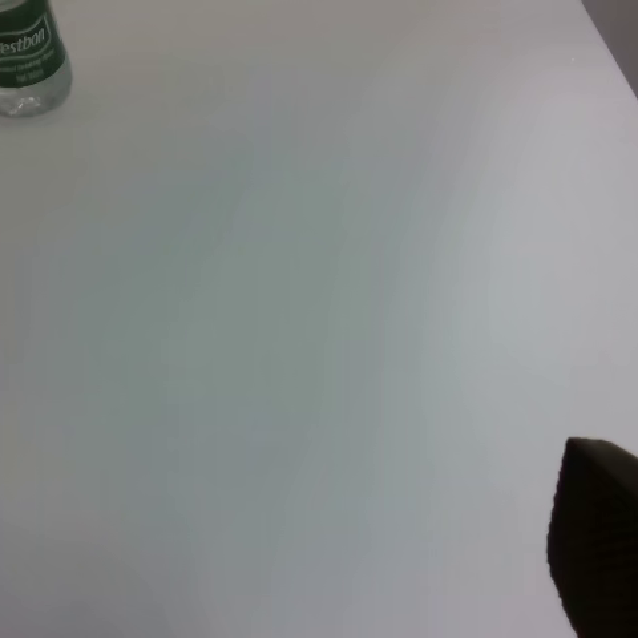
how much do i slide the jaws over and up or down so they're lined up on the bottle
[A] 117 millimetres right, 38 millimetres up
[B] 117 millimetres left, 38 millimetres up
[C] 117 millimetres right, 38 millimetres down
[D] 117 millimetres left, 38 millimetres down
[B]
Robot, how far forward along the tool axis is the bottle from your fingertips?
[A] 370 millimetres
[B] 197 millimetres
[A]
